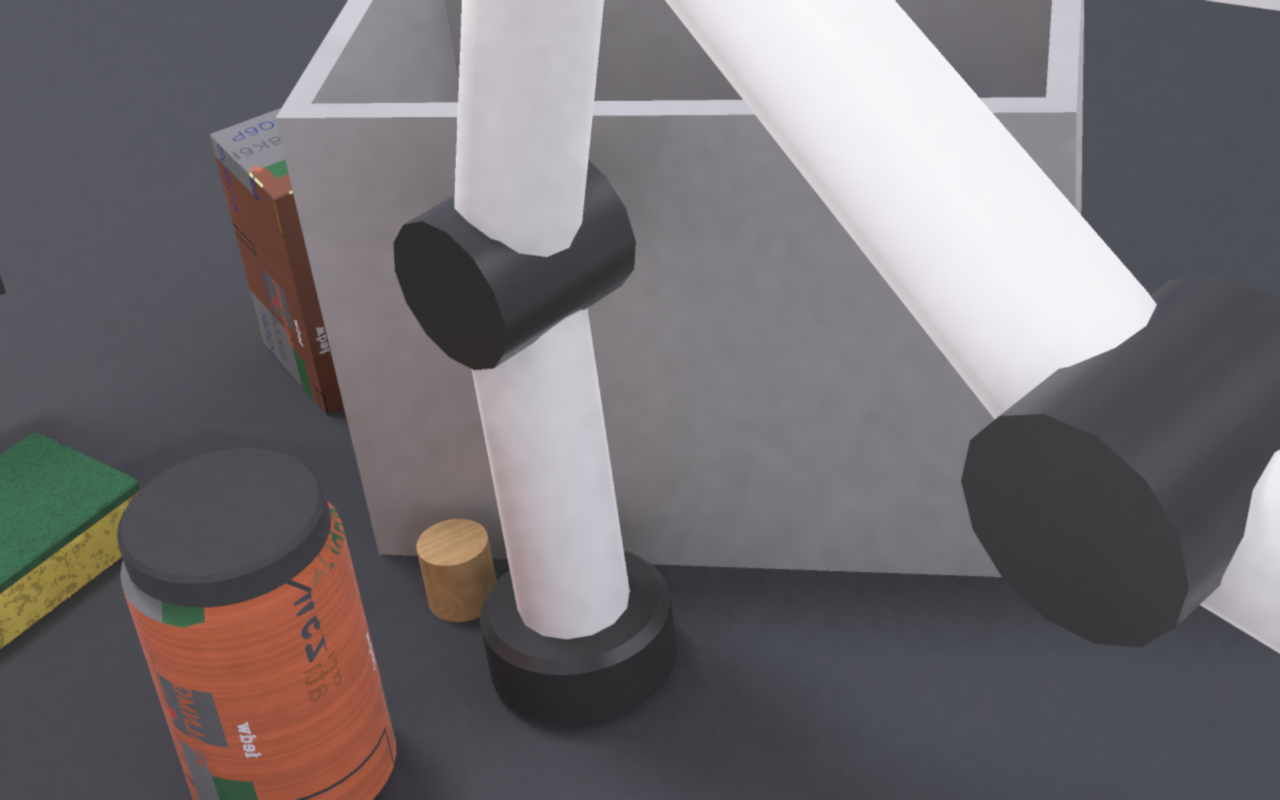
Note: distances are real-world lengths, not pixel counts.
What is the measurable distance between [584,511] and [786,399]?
4.06 inches

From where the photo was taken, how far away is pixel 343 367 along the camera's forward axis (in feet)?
2.941

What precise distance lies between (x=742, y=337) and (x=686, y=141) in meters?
0.090

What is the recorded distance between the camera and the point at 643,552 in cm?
92.9

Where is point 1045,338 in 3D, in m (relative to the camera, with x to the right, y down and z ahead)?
(0.089, -0.013, 0.475)

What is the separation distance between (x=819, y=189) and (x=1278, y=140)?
69.8 cm

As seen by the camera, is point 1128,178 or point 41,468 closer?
point 41,468

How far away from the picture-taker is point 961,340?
492 millimetres

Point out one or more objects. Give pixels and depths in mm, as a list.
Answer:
- jar [256, 630]: 757 mm

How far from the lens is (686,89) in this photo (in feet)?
3.300

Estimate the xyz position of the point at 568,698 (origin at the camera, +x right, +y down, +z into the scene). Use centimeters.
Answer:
(-2.8, 11.6, 84.5)

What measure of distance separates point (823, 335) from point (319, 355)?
0.289 metres

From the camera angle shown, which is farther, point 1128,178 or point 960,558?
point 1128,178

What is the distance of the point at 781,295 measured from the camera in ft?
2.742

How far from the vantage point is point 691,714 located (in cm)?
85.7

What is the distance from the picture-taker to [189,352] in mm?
1104

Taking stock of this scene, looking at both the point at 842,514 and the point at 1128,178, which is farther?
the point at 1128,178

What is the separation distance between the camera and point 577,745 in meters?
0.850
